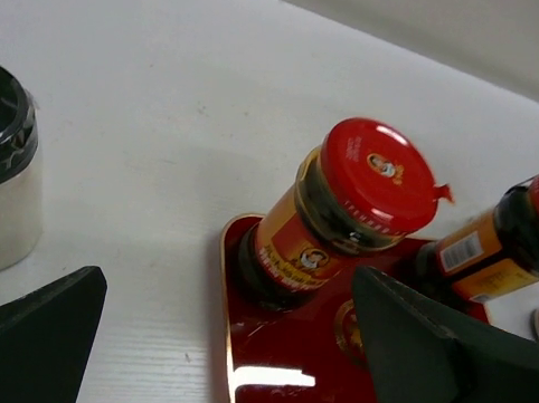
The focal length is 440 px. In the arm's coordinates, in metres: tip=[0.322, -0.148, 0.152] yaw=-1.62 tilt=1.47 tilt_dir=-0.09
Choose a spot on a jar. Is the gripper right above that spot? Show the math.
Jar: pixel (363, 191)
Spot straight below the gripper: (137, 373)
Offset right in the picture ≈ 0.065 m
Offset up in the picture ≈ 0.054 m
Picture right, in the arm's axes = (cos(yaw), sin(yaw)) = (cos(-1.62), sin(-1.62)) = (-0.049, -0.999)
Picture up, in the arm's axes = (-sin(yaw), cos(yaw)) = (0.999, -0.049)
Move = offset right × picture right + offset up × picture up = 0.065 × (-0.049, -0.999) + 0.054 × (0.999, -0.049) = (0.051, -0.068) m
Goal = tip + move = (0.322, -0.148) + (0.051, -0.068) = (0.373, -0.216) m
Distance to move = √(0.051² + (-0.068)²) = 0.085 m
Lined up (within 0.02 m)? 0.085 ≥ 0.02, so no
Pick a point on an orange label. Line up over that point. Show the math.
Orange label: pixel (291, 256)
Spot straight below the gripper: (137, 373)
Offset right in the picture ≈ 0.063 m
Offset up in the picture ≈ 0.053 m
Picture right, in the arm's axes = (cos(yaw), sin(yaw)) = (cos(-1.62), sin(-1.62)) = (-0.049, -0.999)
Picture up, in the arm's axes = (-sin(yaw), cos(yaw)) = (0.999, -0.049)
Move = offset right × picture right + offset up × picture up = 0.063 × (-0.049, -0.999) + 0.053 × (0.999, -0.049) = (0.050, -0.066) m
Goal = tip + move = (0.322, -0.148) + (0.050, -0.066) = (0.372, -0.214) m
Distance to move = √(0.050² + (-0.066)²) = 0.083 m
Lined up to begin with (within 0.02 m)? 0.083 ≥ 0.02, so no
